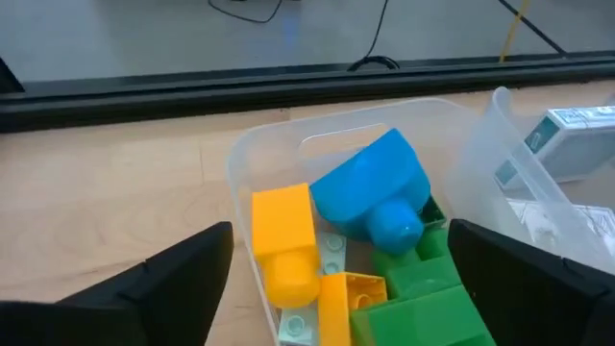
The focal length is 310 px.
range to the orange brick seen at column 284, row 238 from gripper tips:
0.049 m
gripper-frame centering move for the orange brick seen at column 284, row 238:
left by 0.022 m, then down by 0.025 m
